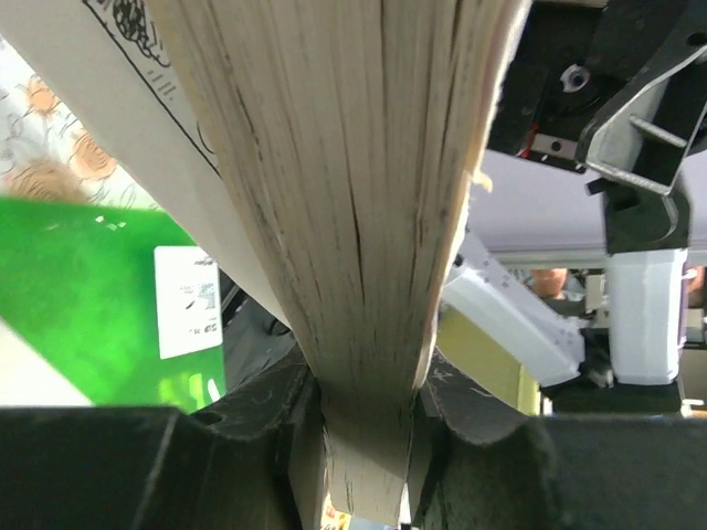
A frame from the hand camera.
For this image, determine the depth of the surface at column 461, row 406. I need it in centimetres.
7.9cm
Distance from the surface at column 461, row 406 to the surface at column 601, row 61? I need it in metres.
0.231m
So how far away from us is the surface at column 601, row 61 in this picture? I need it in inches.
9.3in
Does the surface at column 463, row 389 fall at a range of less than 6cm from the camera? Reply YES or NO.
NO
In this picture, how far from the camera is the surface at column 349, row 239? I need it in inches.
2.8in
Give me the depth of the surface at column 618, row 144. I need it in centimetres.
19.4cm
